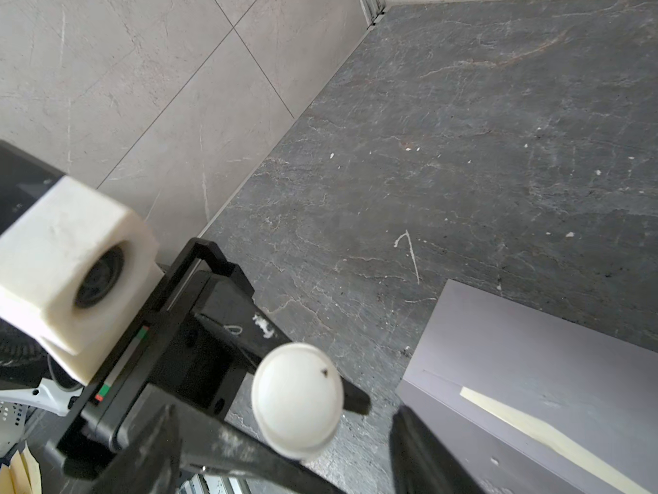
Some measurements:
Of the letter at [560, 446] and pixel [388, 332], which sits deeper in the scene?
pixel [388, 332]

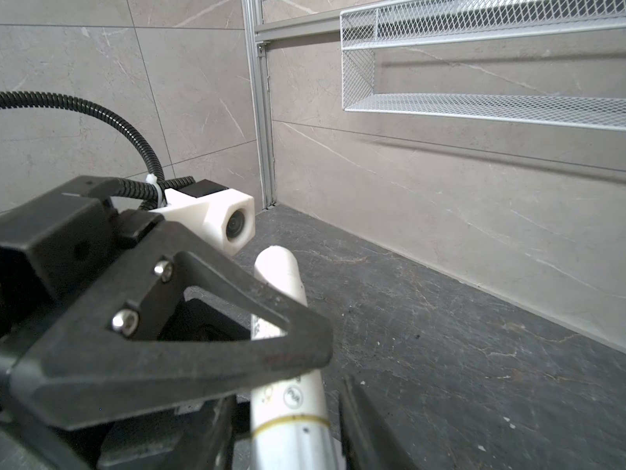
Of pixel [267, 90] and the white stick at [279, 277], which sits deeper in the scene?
pixel [267, 90]

